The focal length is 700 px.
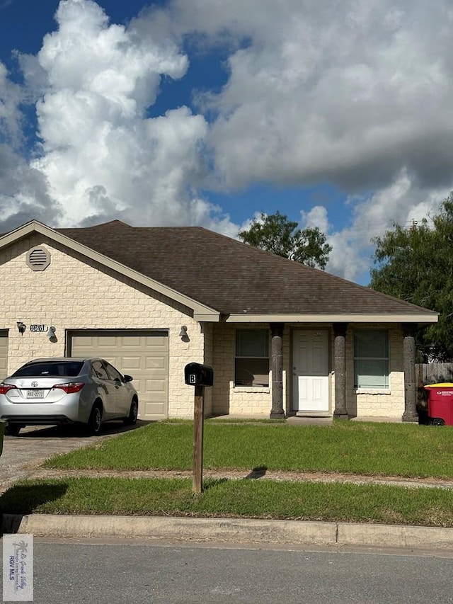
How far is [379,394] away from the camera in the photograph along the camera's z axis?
58.3ft

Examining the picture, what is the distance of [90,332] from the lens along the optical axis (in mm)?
17609

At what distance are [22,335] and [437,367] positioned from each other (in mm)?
15037

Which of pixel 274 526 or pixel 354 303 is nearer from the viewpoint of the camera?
pixel 274 526

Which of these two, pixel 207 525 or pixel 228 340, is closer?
pixel 207 525

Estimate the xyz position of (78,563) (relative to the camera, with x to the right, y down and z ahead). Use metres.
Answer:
(-1.25, 2.20, 5.90)

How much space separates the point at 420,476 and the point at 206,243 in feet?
45.9

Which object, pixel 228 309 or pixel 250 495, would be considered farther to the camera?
pixel 228 309

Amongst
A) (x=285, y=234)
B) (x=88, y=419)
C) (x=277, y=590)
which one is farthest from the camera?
(x=285, y=234)

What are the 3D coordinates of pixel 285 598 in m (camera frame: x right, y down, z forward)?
(0.43, 2.14, 5.05)

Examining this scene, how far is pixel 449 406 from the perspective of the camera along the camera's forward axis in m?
17.0

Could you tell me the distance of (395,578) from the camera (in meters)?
5.52

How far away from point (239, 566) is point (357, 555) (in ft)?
3.70

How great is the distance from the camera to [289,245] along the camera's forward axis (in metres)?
51.5

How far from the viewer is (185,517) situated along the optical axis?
6949 millimetres

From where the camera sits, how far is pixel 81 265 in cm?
1744

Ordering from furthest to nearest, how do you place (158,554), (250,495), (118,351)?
(118,351), (250,495), (158,554)

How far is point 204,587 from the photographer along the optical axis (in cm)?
528

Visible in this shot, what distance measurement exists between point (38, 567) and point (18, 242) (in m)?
13.0

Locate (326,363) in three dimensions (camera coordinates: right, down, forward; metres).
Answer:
(2.61, 1.61, 18.22)

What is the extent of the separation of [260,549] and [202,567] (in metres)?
0.81

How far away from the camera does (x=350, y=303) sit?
1750 centimetres

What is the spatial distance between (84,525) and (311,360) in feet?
39.4
